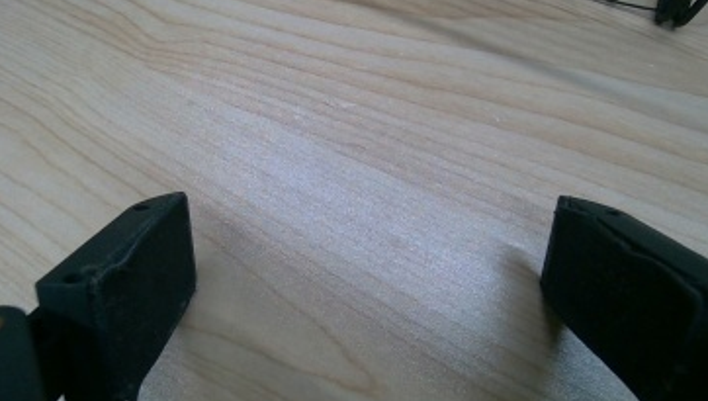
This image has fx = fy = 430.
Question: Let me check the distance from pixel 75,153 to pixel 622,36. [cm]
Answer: 17 cm

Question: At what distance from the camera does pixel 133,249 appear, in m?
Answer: 0.07 m

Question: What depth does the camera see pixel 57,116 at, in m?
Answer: 0.12 m

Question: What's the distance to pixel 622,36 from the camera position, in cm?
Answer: 14 cm

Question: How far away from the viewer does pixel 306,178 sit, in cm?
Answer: 11 cm

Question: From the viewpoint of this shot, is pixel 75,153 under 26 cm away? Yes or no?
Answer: Yes

